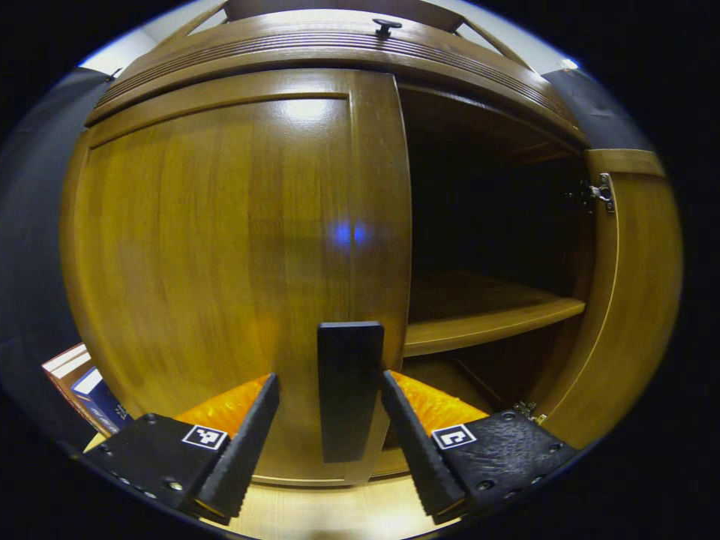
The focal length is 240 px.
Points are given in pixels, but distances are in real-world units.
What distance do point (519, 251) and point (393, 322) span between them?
1.010ft

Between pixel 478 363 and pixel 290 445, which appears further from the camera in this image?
pixel 478 363

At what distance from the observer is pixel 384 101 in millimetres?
112

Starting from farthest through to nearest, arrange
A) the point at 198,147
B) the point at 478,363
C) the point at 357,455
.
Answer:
the point at 478,363 → the point at 357,455 → the point at 198,147

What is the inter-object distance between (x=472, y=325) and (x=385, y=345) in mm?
78

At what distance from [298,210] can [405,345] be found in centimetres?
11.4

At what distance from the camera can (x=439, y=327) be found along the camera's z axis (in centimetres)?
17.0

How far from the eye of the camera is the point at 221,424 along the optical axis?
6.8cm

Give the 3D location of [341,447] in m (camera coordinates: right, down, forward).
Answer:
(-0.010, 0.153, 0.135)

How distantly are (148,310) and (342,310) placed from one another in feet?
0.426

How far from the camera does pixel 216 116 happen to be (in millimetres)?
95

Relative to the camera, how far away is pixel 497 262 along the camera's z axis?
14.81 inches

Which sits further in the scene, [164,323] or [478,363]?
[478,363]

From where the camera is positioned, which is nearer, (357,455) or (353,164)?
(353,164)

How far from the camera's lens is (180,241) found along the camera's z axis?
107 mm

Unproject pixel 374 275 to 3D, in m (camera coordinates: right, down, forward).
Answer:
(0.008, 0.004, 0.134)

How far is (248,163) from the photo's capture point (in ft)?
0.351

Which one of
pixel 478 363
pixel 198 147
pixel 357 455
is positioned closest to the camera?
pixel 198 147

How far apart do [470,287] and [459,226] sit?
19.1 cm

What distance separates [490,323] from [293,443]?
0.203 meters

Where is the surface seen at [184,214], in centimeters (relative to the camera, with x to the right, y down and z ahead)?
(-9.6, -3.6, 10.4)

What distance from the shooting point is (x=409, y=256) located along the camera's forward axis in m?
0.135

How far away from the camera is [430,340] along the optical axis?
15.0 centimetres
